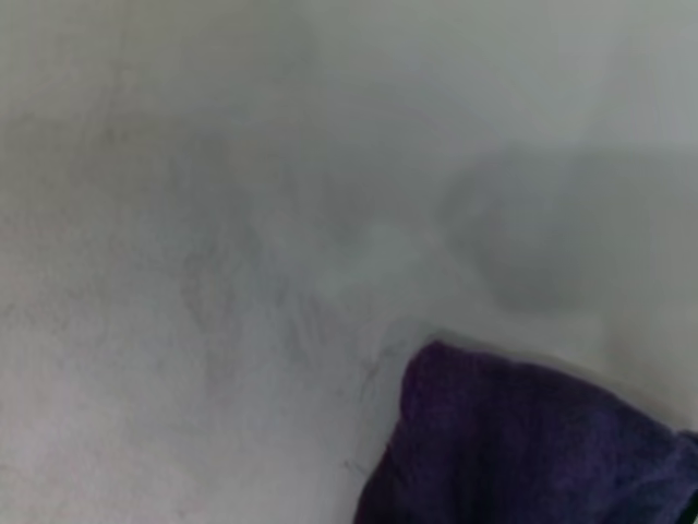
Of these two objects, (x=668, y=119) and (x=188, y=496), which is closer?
(x=188, y=496)

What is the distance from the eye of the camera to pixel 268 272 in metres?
0.210

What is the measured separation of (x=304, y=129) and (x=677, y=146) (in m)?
0.130

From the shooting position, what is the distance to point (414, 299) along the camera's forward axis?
8.34 inches

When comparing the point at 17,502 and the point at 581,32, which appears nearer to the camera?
the point at 17,502

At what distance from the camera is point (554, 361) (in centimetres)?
21.1

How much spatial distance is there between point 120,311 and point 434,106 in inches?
4.86

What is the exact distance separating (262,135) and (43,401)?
0.106 m

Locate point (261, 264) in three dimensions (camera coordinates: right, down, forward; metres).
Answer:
(-0.030, 0.000, 0.210)

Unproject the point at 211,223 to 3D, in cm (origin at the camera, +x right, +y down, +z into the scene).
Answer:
(-4.7, -1.3, 21.2)

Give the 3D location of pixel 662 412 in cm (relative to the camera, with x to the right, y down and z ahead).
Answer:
(9.6, 4.7, 20.9)

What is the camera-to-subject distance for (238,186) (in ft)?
0.708

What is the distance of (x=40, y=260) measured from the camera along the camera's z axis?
20.5cm

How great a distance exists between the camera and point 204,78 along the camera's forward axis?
0.733ft

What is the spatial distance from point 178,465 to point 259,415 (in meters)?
0.027

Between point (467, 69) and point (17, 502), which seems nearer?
point (17, 502)

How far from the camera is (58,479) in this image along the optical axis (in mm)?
192

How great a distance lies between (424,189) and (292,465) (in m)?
0.098

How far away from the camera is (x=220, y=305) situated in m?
0.207

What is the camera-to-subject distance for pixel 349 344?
20.7 centimetres

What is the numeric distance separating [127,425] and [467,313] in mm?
109
